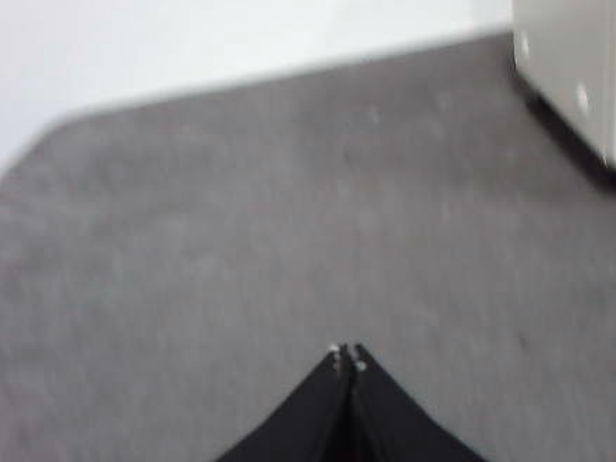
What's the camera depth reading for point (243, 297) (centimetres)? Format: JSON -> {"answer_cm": 38.0}
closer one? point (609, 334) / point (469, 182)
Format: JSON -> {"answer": "point (609, 334)"}
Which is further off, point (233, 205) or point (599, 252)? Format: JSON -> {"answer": "point (233, 205)"}
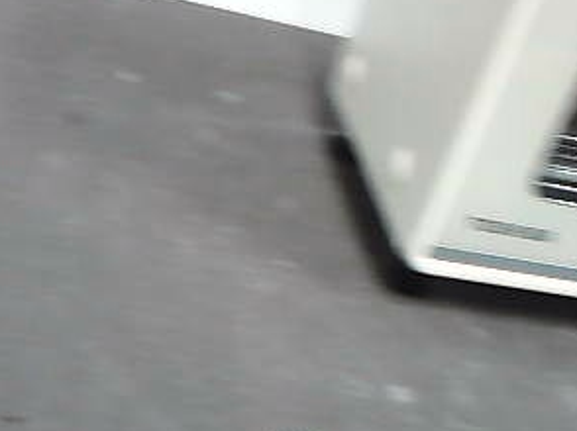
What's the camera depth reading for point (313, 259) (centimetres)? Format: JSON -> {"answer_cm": 43.7}
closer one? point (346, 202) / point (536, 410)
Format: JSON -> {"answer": "point (536, 410)"}
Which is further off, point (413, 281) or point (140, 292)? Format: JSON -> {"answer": "point (413, 281)"}
